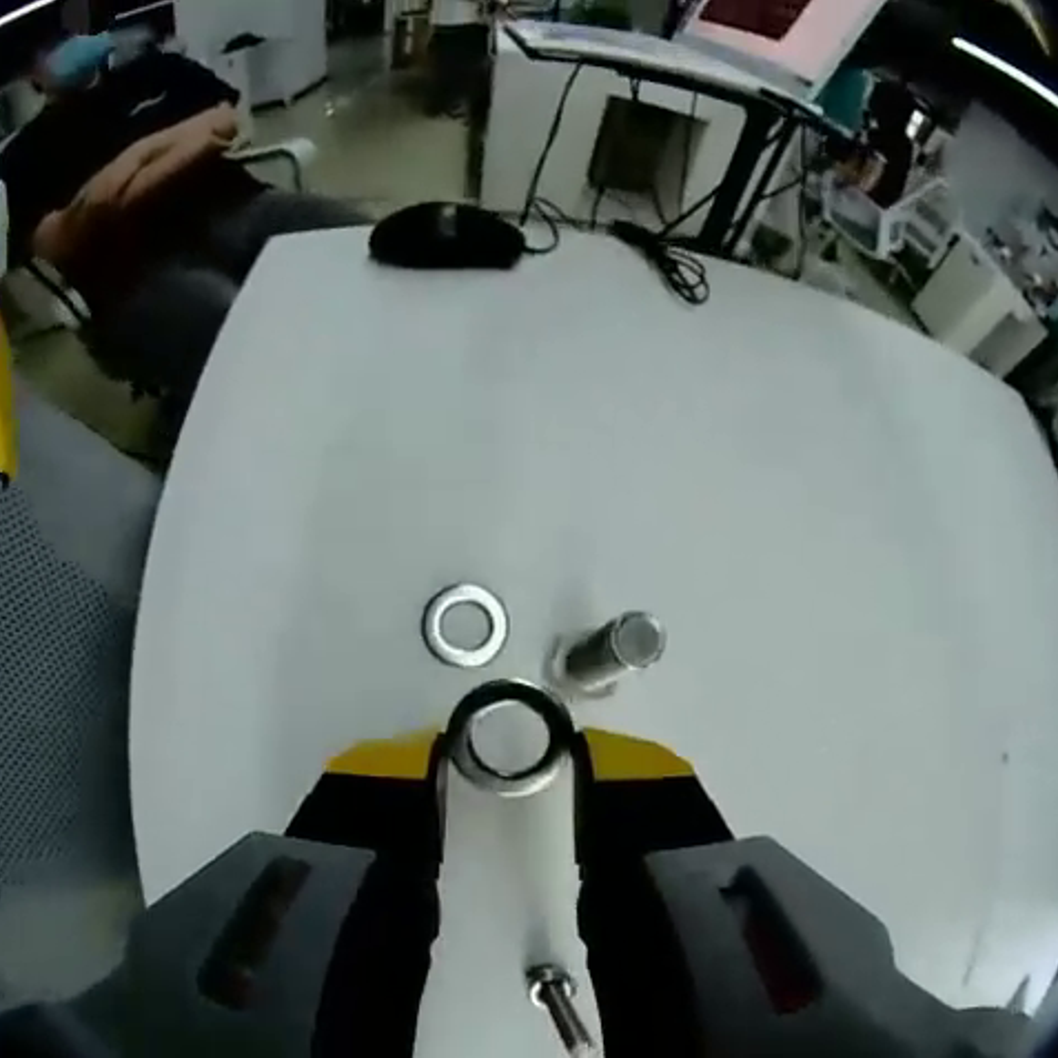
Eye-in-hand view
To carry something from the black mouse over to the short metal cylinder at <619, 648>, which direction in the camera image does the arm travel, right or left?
right

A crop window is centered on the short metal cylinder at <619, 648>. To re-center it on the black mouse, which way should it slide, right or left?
left

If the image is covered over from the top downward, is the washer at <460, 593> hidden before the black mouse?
no

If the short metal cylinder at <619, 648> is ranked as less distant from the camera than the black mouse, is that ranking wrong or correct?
correct

